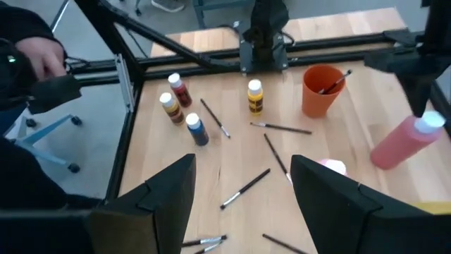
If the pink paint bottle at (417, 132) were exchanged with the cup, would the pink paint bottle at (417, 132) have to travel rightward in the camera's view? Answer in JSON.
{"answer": "no"}

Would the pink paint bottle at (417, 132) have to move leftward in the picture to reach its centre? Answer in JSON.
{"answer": "yes"}

